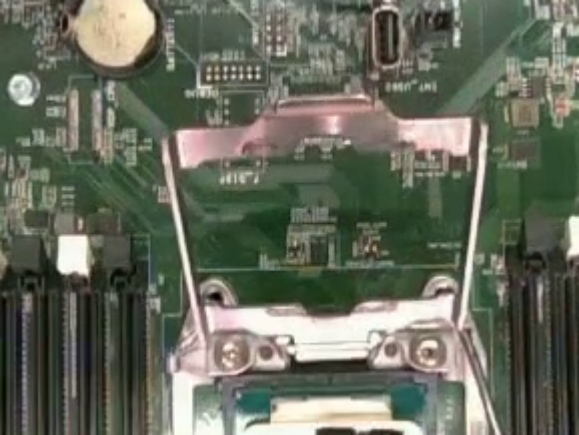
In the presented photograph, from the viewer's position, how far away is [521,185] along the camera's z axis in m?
0.19

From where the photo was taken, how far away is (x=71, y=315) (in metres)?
0.19

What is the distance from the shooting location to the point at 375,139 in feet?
0.63

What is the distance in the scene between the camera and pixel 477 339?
19.4cm

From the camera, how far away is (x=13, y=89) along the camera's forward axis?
0.19m

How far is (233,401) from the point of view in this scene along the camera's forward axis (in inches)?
7.54

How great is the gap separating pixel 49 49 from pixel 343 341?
10.1cm

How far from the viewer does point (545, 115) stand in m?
0.19

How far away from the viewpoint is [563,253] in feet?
0.61

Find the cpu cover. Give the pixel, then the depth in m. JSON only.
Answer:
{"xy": [323, 127], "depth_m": 0.192}

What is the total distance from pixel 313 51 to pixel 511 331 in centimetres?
8.4

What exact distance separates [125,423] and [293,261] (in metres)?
0.06

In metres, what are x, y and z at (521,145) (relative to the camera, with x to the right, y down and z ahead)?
(0.057, -0.018, 0.193)

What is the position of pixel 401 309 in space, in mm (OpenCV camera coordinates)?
(27, 22, 191)
